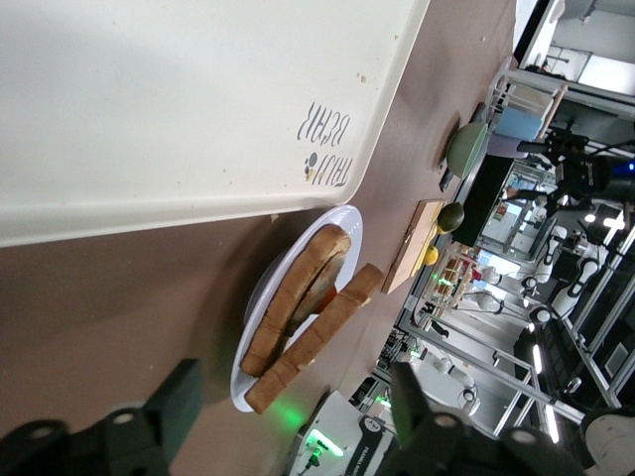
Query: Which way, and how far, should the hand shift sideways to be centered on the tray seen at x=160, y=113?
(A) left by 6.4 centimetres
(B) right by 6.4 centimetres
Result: (A)
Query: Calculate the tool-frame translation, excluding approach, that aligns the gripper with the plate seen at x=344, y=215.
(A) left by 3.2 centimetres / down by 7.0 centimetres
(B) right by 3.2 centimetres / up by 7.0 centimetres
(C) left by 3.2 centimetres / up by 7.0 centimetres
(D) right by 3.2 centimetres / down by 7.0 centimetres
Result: (B)
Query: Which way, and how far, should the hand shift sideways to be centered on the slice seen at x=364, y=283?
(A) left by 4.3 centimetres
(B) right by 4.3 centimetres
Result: (B)
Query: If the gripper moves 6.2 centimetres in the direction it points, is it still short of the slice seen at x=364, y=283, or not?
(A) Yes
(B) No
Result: (A)
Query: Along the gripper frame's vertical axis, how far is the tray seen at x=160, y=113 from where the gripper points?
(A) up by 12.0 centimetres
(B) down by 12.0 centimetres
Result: (A)
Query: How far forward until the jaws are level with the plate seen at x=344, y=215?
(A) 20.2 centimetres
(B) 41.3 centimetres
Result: (A)
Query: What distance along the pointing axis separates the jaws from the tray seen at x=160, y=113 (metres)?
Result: 0.022 metres
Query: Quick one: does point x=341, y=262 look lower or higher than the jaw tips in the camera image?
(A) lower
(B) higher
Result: (B)
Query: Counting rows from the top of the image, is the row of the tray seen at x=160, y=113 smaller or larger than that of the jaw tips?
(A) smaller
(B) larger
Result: (A)
